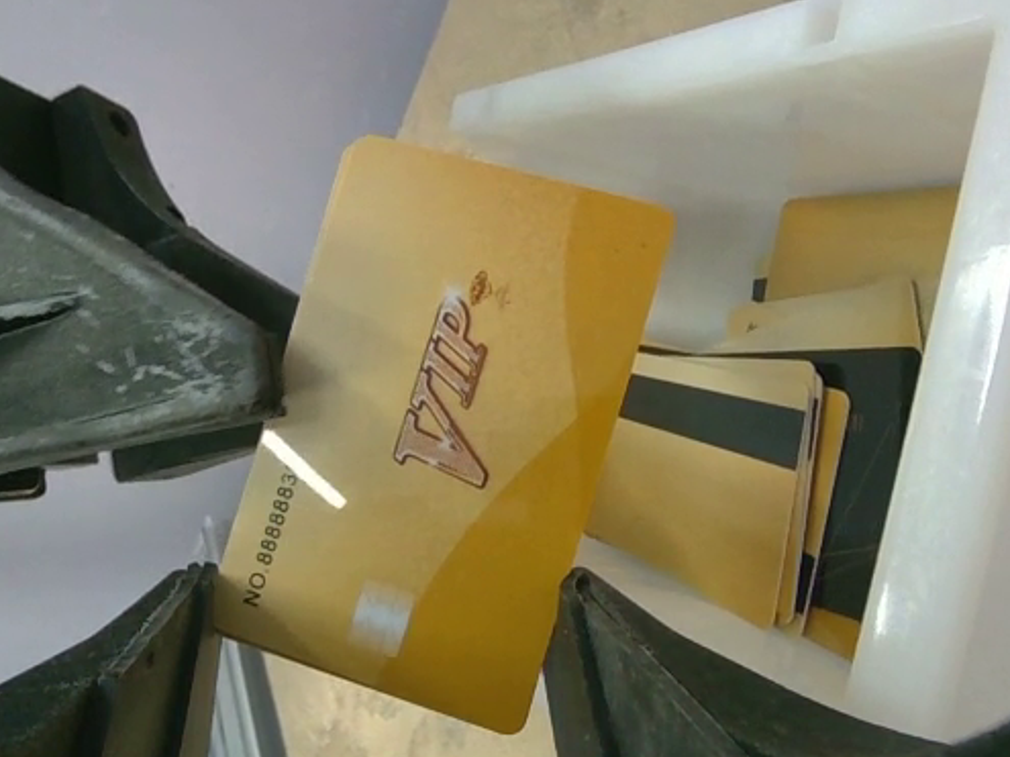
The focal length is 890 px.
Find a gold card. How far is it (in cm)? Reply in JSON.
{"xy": [470, 319], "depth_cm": 13.5}
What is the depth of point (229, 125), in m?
0.460
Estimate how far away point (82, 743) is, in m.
0.070
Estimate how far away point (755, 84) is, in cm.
14.0
